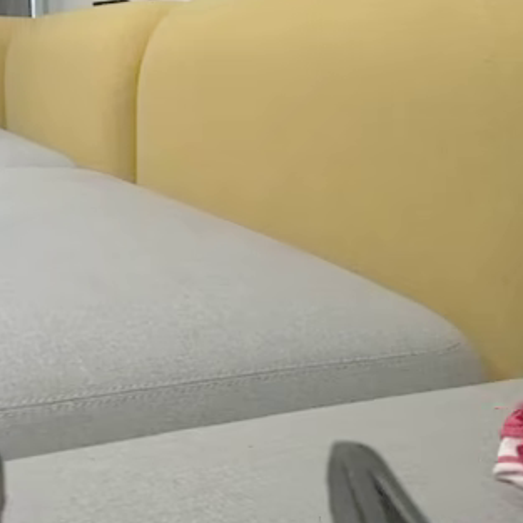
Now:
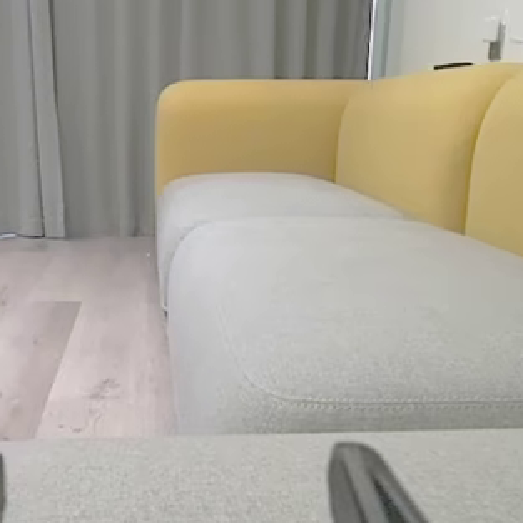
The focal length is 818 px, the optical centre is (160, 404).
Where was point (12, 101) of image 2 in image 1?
out of view
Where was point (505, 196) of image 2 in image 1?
[171, 140]
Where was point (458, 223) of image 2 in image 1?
[129, 171]
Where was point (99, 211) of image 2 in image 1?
out of view
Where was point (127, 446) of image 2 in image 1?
out of view
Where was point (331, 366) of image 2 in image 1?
out of view
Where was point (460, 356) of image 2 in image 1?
[123, 335]
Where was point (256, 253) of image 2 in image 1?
out of view
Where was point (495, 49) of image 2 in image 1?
out of view
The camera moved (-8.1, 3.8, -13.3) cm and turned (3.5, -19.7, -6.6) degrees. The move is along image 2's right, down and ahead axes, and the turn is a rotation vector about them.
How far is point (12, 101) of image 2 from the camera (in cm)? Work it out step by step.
Match in image 1: out of view, so can't triangulate
Estimated depth ≈ 355.1 cm
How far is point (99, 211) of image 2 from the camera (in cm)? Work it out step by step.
Match in image 1: out of view, so can't triangulate
Estimated depth ≈ 372.7 cm
